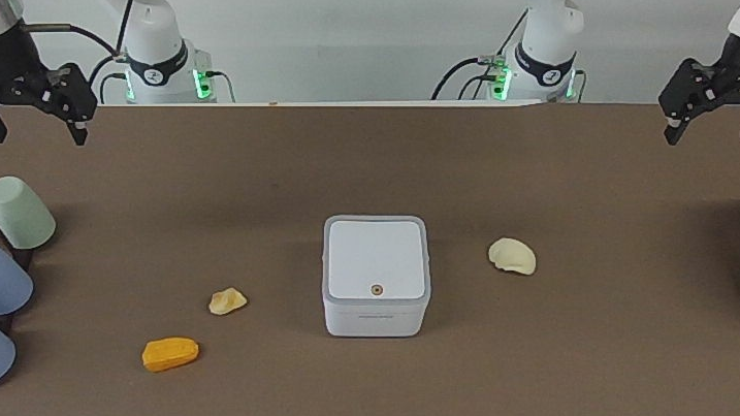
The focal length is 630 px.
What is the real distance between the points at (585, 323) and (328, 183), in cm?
48.8
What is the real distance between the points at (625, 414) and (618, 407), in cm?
1.3
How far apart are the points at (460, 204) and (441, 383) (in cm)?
33.4
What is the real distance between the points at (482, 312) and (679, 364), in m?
0.296
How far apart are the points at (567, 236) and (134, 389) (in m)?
0.724
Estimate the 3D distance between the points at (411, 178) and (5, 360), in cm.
69.8
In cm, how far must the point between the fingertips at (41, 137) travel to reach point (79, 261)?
34.3
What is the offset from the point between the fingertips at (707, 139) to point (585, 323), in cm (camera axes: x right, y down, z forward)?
-5.1, 24.8, 24.8
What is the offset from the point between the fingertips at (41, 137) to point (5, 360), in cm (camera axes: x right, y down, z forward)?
-13.0, 28.9, 15.9
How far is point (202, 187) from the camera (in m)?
1.113
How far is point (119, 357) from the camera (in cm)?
92.7
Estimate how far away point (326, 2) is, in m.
1.774
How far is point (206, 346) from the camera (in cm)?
93.8
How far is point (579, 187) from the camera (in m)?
1.129
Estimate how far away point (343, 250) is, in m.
0.899
